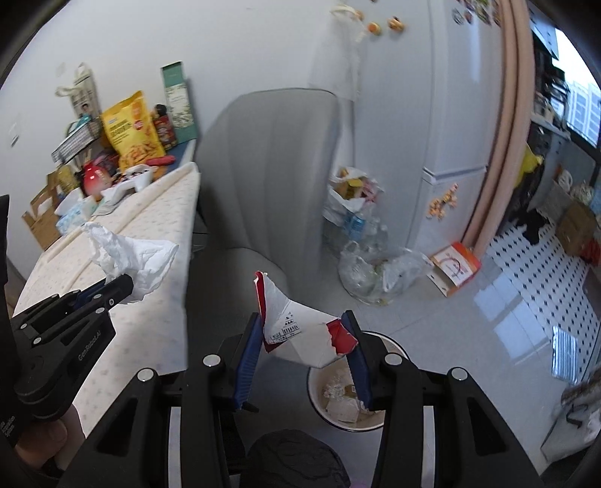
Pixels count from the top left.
Is it the case that the round trash bin at (349, 402) lies farther from the camera than the point at (467, 238)? Reply YES or NO.
NO
Work out how far the orange box at (456, 267) is from the camera's viewpoint. [mm]
976 mm
Looking at this photo, what's the depth of the grey chair at (263, 180) in mm?
556 mm
Has the tissue at (132, 252) got more than 300 mm of space between it and the camera? Reply YES or NO.
NO
Say whether the point at (215, 83) is located less than 400 mm from the camera that shot this. Reply YES or NO.
NO
